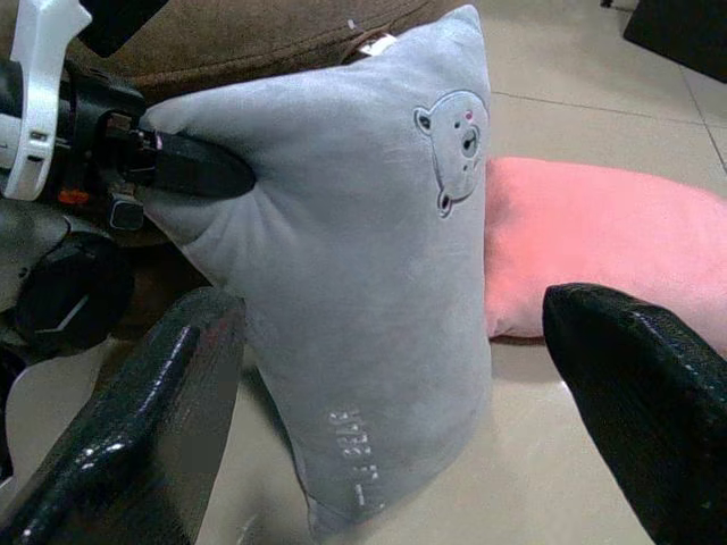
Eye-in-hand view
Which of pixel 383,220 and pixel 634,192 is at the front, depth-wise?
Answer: Pixel 383,220, by the look of it.
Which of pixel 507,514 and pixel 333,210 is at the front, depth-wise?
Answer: Pixel 333,210, by the look of it.
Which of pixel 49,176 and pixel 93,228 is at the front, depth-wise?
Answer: Pixel 49,176, by the look of it.
